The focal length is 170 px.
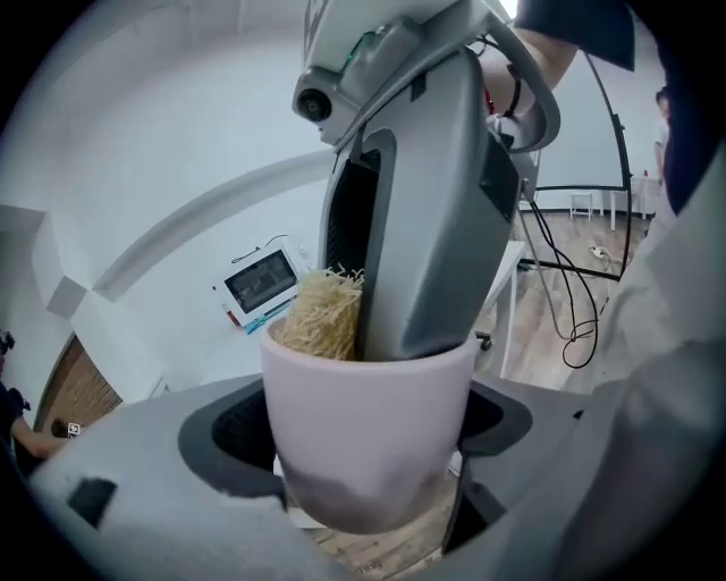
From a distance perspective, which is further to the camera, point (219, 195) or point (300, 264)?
point (219, 195)

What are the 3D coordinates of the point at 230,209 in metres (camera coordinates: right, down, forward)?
(-0.834, -0.501, 0.859)

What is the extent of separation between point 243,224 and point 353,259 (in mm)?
1172

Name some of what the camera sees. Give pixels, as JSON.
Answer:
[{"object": "pale cup", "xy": [370, 396]}]

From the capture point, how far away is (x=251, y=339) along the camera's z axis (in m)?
0.516

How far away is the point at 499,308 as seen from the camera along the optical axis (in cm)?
48.8

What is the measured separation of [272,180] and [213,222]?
46.5 centimetres

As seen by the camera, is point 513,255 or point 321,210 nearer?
point 513,255

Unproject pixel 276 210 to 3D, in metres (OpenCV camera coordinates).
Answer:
(-0.576, -0.518, 0.999)

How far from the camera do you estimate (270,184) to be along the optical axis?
945mm

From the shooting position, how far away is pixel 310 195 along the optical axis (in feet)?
3.559

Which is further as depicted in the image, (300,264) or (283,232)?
(283,232)

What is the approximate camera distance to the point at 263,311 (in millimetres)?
649

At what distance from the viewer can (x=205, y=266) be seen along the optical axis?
843mm

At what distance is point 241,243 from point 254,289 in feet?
1.784

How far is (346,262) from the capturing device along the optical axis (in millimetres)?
110

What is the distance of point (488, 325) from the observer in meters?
1.025

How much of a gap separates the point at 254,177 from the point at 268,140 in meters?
0.251
